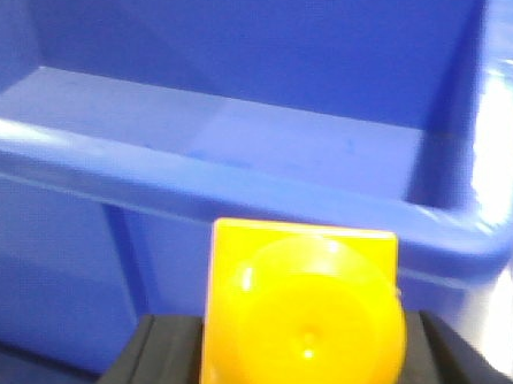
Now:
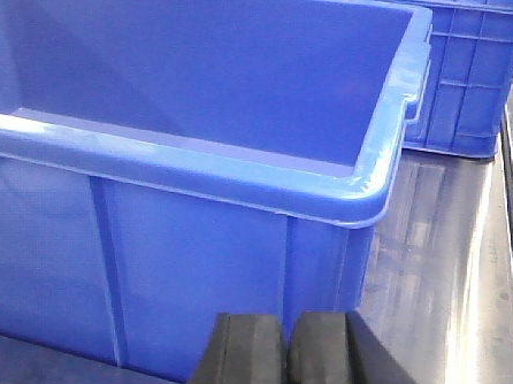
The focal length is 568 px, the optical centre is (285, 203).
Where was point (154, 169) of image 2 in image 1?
[186, 199]
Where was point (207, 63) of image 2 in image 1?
[246, 11]
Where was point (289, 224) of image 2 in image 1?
hidden
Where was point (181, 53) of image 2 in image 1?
[215, 0]
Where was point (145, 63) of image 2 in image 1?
[175, 13]
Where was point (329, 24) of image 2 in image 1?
out of view
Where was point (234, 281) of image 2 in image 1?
hidden
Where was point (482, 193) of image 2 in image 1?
out of view
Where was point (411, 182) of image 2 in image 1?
hidden
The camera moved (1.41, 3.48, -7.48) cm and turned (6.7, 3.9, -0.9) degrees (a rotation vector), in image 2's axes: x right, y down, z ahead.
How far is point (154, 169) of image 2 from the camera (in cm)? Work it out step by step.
In image 1: (186, 199)
Lens distortion: small
Without the rotation = (186, 199) rotated by (-6.7, -3.9, 0.9) degrees = (144, 264)
Shift in y = 264 - 169 = 95 px
Pixels from centre = 264 - 203 = 61 px
Depth = (focal length * move down - pixels from centre * move ahead) / shift = (568 * 3.48 - 61 * (-7.48)) / 95 = (1976.64 - (-456.28)) / 95 = 2432.92 / 95 = 25.6 cm
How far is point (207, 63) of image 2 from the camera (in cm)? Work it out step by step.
In image 1: (246, 11)
Lens distortion: small
Without the rotation = (246, 11) rotated by (-6.7, -3.9, 0.9) degrees = (211, 81)
Shift in y = 81 - 63 = 18 px
Pixels from centre = 81 - 203 = -122 px
Depth = (focal length * move down - pixels from centre * move ahead) / shift = (568 * 3.48 - (-122) * (-7.48)) / 18 = (1976.64 - 912.56) / 18 = 1064.08 / 18 = 59.1 cm
